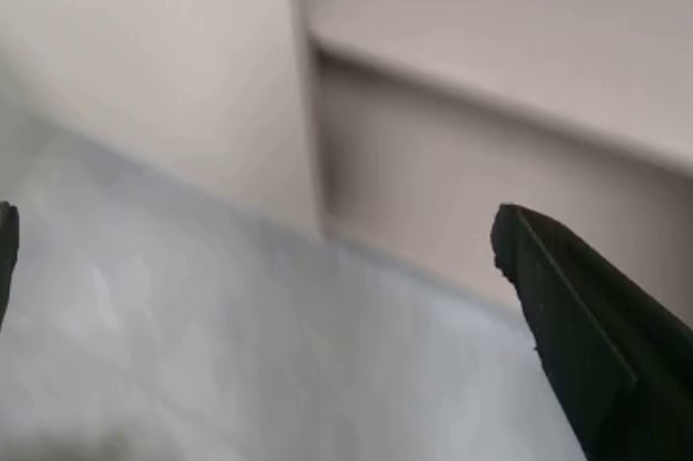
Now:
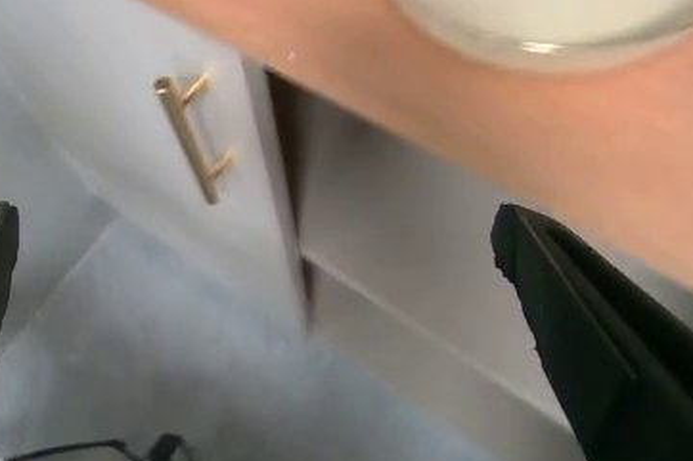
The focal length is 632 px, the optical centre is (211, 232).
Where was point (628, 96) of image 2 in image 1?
out of view
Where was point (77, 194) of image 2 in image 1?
[16, 117]
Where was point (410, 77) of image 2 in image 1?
out of view
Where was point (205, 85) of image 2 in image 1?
out of view
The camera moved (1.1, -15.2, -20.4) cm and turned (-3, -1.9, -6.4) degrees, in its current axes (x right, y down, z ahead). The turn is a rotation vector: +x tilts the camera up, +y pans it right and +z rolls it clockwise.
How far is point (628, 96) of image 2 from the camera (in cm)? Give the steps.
Match in image 1: out of view, so can't triangulate
Estimated depth ≈ 19.7 cm
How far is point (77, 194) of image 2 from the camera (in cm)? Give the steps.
Match in image 1: (16, 117)
Lens distortion: small
With the camera's turn undone = (16, 117) rotated by (3, 1.9, 6.4) degrees = (52, 64)
Shift in y = 64 − 194 = -130 px
Pixels from centre = 64 − 232 = -168 px
Depth = (focal length × move down − pixels from centre × move ahead) / shift = (632 × (-15.2) − (-168) × (-20.4)) / (-130) = (-9606.4 − 3427.2) / (-130) = -13033.6 / (-130) = 100.3 cm
